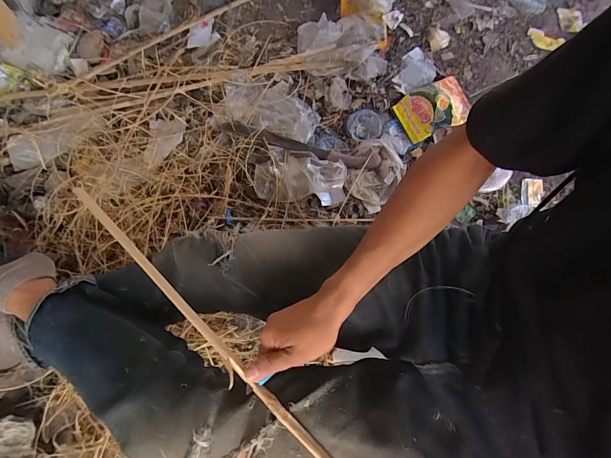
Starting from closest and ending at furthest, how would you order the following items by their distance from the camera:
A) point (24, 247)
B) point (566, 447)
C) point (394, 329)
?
1. point (566, 447)
2. point (394, 329)
3. point (24, 247)

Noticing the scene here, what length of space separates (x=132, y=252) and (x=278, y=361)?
0.249 m

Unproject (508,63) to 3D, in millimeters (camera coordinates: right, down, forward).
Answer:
(529, -430, 887)

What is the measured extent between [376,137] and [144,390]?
726mm

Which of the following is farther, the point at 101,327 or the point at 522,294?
the point at 101,327

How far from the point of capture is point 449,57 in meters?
0.914

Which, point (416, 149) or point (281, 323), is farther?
point (416, 149)

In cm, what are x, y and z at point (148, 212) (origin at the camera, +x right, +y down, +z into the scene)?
(-35.0, -3.6, 75.8)

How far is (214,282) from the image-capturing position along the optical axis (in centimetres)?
51.0

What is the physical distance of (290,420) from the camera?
387mm

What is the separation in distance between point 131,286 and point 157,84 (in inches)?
22.54

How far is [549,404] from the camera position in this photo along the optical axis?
0.339 metres

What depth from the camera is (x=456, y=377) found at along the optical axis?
0.401 metres

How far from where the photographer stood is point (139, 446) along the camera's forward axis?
0.372 meters

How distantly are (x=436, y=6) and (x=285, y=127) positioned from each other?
1.863 ft

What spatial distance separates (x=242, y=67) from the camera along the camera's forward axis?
0.910m

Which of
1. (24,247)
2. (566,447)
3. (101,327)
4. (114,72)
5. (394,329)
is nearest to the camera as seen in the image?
(566,447)

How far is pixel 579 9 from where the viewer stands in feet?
3.073

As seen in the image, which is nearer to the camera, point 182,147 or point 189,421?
point 189,421

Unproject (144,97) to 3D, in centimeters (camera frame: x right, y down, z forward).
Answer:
(-41.8, -33.9, 88.2)

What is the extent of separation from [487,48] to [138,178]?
96.2 cm

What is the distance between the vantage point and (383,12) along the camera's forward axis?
3.041 ft

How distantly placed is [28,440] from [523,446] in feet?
2.538
